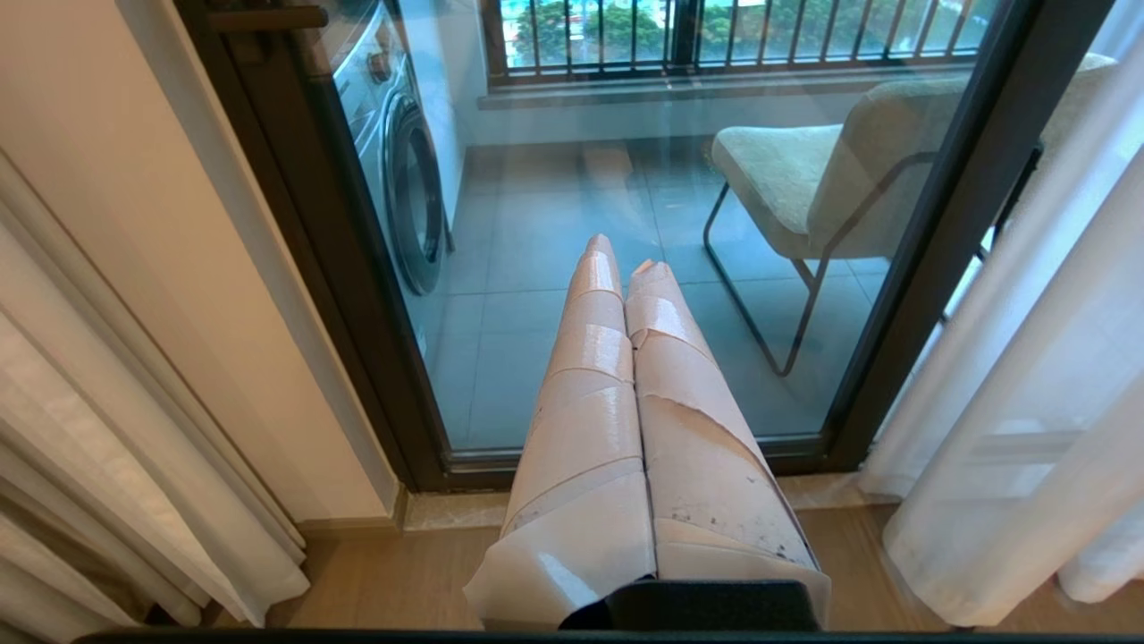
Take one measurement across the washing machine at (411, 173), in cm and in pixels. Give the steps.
Real span: about 10.6 cm
Edges: (367, 185), (437, 167)
Span in pixels = sqrt((437 - 367)^2 + (185 - 167)^2) = 72 px
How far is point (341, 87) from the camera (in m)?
0.723
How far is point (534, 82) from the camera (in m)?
0.737
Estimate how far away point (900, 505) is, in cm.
121.5
